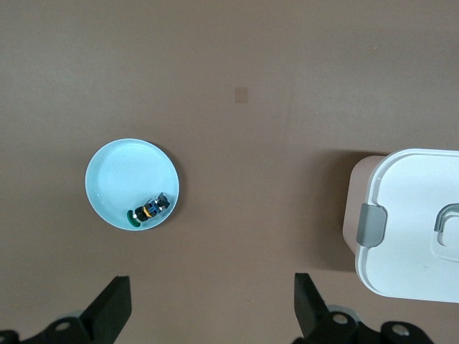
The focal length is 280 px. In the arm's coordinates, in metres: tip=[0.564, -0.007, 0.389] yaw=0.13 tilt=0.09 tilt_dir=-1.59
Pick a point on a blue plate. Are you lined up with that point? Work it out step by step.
Blue plate: pixel (125, 175)
Spot straight below the gripper: (229, 170)
Error right in the image ≈ -0.208 m
Error up in the image ≈ -0.008 m
Image right, in the arm's axes = (cos(yaw), sin(yaw)) = (cos(0.13), sin(0.13)) = (0.992, 0.130)
Image up, in the arm's axes = (-sin(yaw), cos(yaw)) = (-0.130, 0.992)
Move = error right * image right + error up * image up = -0.208 * (0.992, 0.130) + (-0.008) * (-0.130, 0.992) = (-0.205, -0.035) m
Goal = tip + move = (0.564, -0.007) + (-0.205, -0.035) = (0.359, -0.042) m
Length of the move = sqrt((-0.205)^2 + (-0.035)^2) = 0.208 m
Lined up (within 0.02 m)? 0.208 >= 0.02, so no
